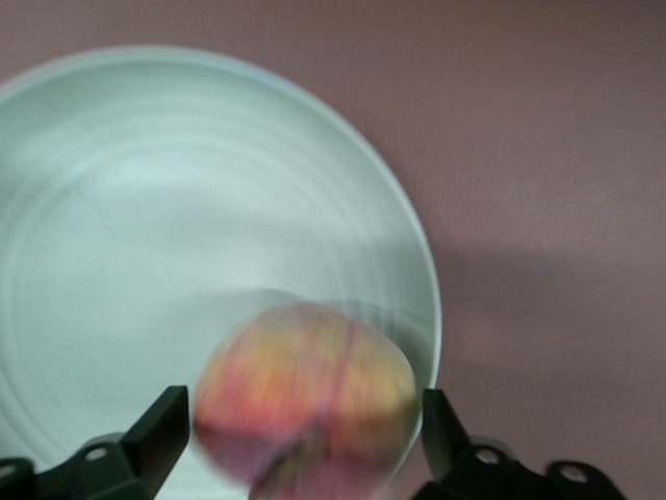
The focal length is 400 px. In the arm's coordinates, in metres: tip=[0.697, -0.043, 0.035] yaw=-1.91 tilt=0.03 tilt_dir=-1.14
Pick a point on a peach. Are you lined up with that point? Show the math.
Peach: at (306, 406)
Where the gripper would land: (309, 398)
Error right in the picture ≈ 0.001 m
Error up in the picture ≈ 0.015 m
Picture right, in the arm's axes = (cos(yaw), sin(yaw)) = (cos(-1.91), sin(-1.91)) = (-0.333, -0.943)
Picture up, in the arm's axes = (-sin(yaw), cos(yaw)) = (0.943, -0.333)
Move = error right × picture right + error up × picture up = 0.001 × (-0.333, -0.943) + 0.015 × (0.943, -0.333) = (0.014, -0.006) m
Goal = tip + move = (0.697, -0.043) + (0.014, -0.006) = (0.711, -0.049) m
Distance to move = √(0.014² + (-0.006)²) = 0.015 m
Lined up (within 0.02 m)? 0.015 < 0.02, so yes
